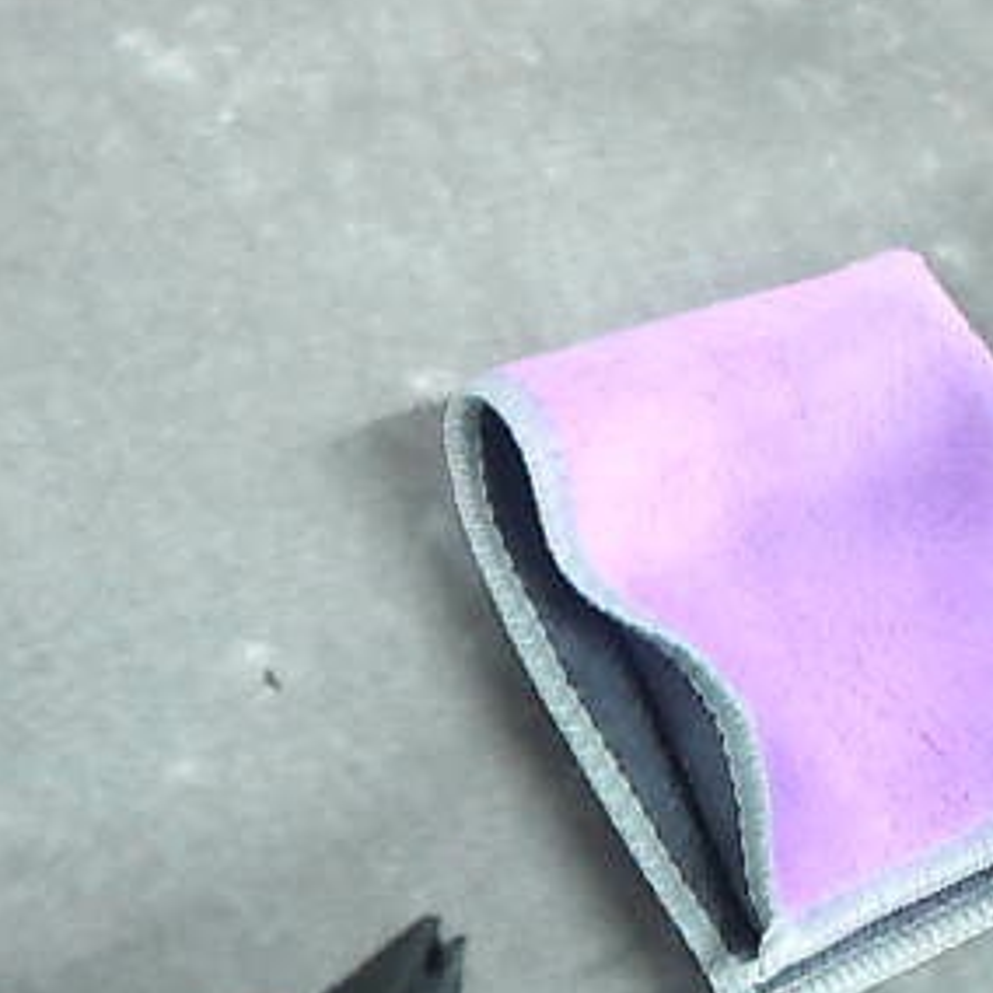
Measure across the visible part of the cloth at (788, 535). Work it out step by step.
Real span ≈ 13.3 cm
Edges: (675, 320), (992, 924)
Apparent span = √((992 − 675)² + (924 − 320)²) = 682 px
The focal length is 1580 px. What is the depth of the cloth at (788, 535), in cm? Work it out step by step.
Distance = focal length × real span ÷ apparent span = 1580 × 13.3 ÷ 682 = 30.8 cm
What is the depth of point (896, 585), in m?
0.315
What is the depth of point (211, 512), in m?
0.292
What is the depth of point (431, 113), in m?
0.347
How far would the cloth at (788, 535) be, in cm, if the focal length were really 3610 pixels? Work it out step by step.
Distance = focal length × real span ÷ apparent span = 3610 × 13.3 ÷ 682 = 70.4 cm
